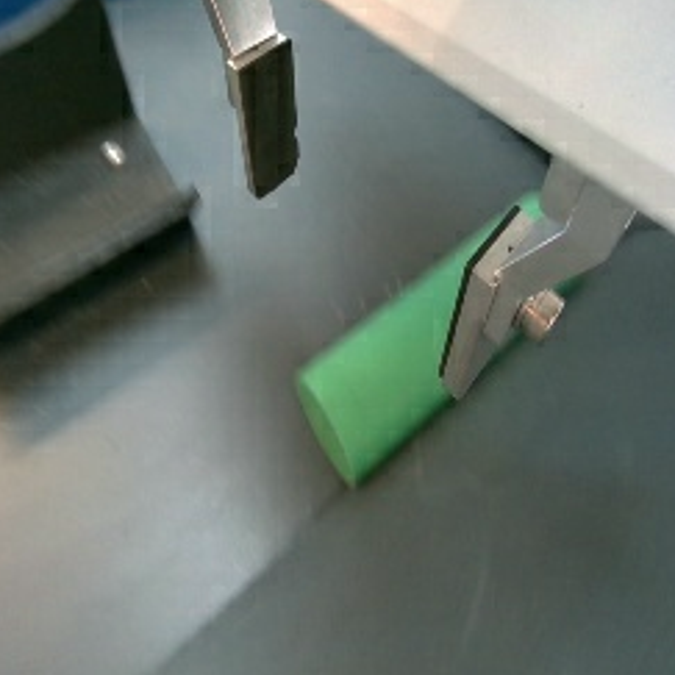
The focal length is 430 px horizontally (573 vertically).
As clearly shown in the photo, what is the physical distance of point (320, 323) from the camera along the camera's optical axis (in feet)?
0.727

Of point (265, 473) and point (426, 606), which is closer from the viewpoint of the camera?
point (426, 606)

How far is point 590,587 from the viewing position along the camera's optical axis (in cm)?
10.9

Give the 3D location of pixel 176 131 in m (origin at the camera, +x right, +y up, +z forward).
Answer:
(-0.102, 0.098, 0.274)

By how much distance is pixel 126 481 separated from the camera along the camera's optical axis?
0.602ft

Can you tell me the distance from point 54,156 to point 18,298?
4.11 inches

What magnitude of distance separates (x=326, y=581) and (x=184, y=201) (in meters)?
0.140

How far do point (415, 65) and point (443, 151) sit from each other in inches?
2.78

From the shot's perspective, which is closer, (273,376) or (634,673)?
(634,673)

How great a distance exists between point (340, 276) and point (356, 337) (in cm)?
5.2

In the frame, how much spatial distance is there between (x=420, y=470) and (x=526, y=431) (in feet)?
0.133

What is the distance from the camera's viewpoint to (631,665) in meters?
0.094

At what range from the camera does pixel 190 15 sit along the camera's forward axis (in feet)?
1.075

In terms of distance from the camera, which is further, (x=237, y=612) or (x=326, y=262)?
(x=326, y=262)

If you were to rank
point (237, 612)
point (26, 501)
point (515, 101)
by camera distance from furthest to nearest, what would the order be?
1. point (26, 501)
2. point (237, 612)
3. point (515, 101)

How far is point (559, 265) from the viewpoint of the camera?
9.3cm

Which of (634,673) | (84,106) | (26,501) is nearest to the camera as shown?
(634,673)

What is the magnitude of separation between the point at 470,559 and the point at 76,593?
147 millimetres

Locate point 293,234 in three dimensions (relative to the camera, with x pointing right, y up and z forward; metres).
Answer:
(-0.025, 0.043, 0.244)

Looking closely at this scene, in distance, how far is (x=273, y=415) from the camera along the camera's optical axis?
200 millimetres

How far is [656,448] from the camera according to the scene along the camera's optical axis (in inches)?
5.18

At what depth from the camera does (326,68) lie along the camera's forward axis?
30.9 cm

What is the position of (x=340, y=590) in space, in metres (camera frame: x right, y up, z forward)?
(0.001, -0.062, 0.141)
